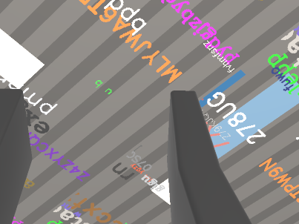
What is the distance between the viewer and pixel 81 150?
0.237m

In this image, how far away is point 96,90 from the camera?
0.711 ft

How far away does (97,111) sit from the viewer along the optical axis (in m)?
0.224

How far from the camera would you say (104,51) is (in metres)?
0.205

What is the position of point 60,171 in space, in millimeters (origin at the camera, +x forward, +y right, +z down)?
(244, -47, 31)

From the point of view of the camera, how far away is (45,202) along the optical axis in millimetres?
257

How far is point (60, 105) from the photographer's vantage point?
221 millimetres

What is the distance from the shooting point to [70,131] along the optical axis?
0.230m

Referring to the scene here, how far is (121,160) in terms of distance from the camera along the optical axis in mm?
242

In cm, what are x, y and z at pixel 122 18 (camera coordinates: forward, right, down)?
(19.7, -1.2, -4.0)

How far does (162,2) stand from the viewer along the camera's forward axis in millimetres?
193

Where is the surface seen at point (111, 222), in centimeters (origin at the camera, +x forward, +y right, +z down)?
(26.9, -2.2, 6.3)
